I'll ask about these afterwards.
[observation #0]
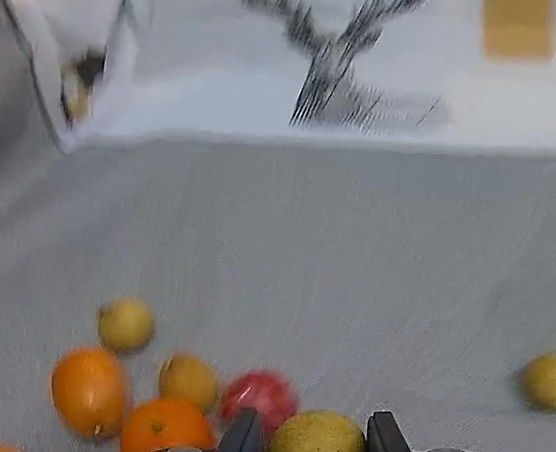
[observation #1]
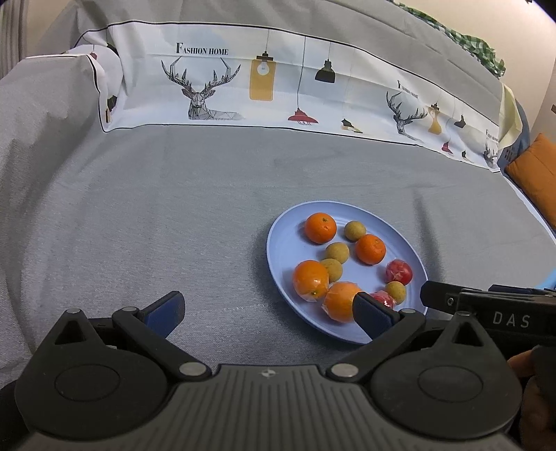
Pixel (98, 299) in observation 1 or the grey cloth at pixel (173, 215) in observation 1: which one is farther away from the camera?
Ranking pixel (98, 299) in observation 1 and the grey cloth at pixel (173, 215) in observation 1 by depth, the farther comes out as the grey cloth at pixel (173, 215) in observation 1.
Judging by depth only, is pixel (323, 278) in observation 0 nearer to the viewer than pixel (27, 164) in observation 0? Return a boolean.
true
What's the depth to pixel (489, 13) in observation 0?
The z-distance from the camera to pixel (489, 13) in observation 0 is 47.9 centimetres.
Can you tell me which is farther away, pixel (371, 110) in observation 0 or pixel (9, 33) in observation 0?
Comparing how far pixel (371, 110) in observation 0 and pixel (9, 33) in observation 0 are from the camera, the farther is pixel (371, 110) in observation 0.
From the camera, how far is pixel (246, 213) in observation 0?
The camera's distance to pixel (246, 213) in observation 0 comes out to 38.5 centimetres.
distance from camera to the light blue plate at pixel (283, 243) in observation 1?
The range from the camera to the light blue plate at pixel (283, 243) in observation 1 is 29.2 centimetres.
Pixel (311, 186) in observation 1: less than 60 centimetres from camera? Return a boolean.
true
